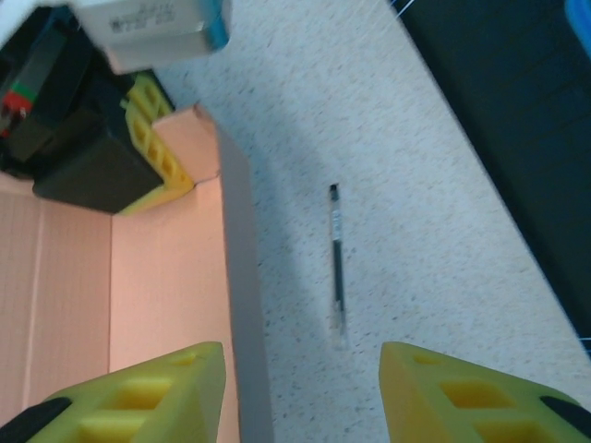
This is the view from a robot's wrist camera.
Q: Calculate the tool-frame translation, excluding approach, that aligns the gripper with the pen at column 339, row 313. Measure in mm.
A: 33 millimetres right / 125 millimetres down
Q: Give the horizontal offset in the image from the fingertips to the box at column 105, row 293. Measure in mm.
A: 112 millimetres left
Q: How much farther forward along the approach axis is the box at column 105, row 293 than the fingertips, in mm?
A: 99 millimetres
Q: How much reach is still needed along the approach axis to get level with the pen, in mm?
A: 168 millimetres
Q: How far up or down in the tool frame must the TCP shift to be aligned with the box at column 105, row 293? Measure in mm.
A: 54 millimetres down
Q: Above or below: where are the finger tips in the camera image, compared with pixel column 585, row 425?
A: above
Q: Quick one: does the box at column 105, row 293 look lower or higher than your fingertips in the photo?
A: higher
